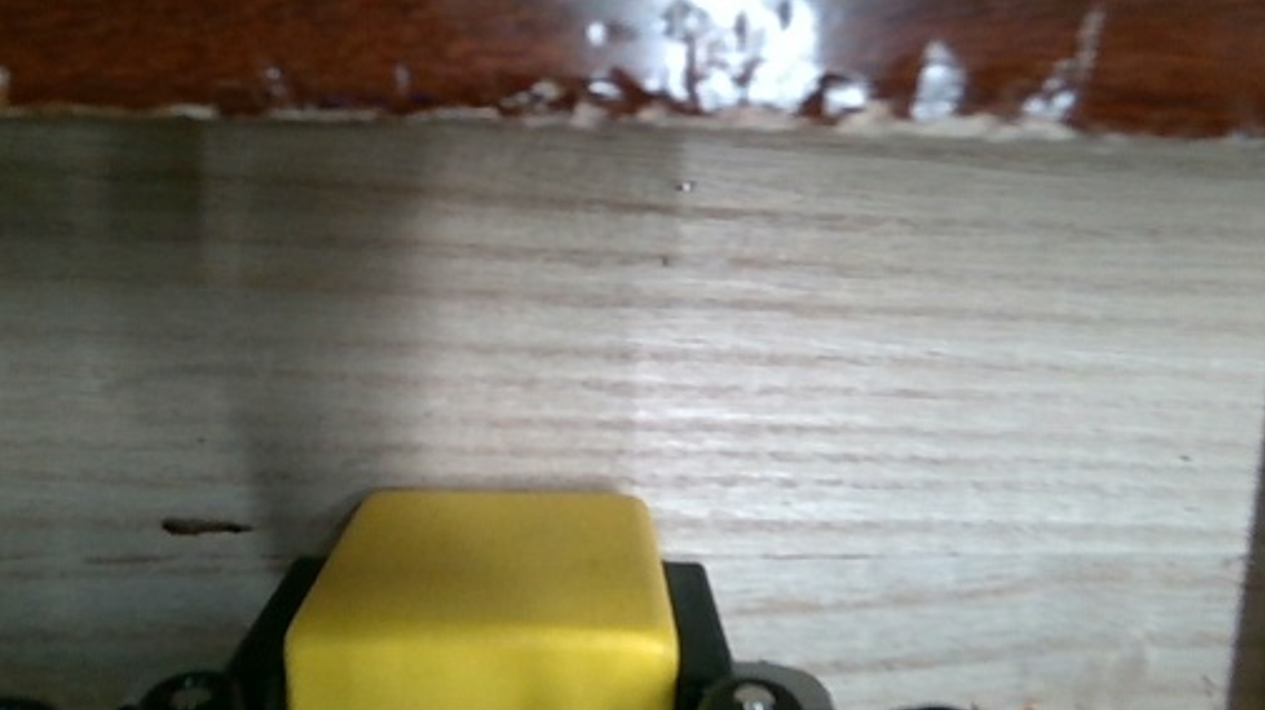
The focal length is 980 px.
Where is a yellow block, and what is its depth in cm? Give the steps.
Position in the image: (480, 653)
Opposite edges: (289, 676), (673, 676)
Size in the image = 673 − 289 = 384 px
Physical size ≈ 5.0 cm
Distance from the camera = focal length × physical size ÷ size in the image = 980 × 5.0 ÷ 384 = 12.8 cm
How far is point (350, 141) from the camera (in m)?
0.164
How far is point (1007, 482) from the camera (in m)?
0.187
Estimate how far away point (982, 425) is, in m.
0.185
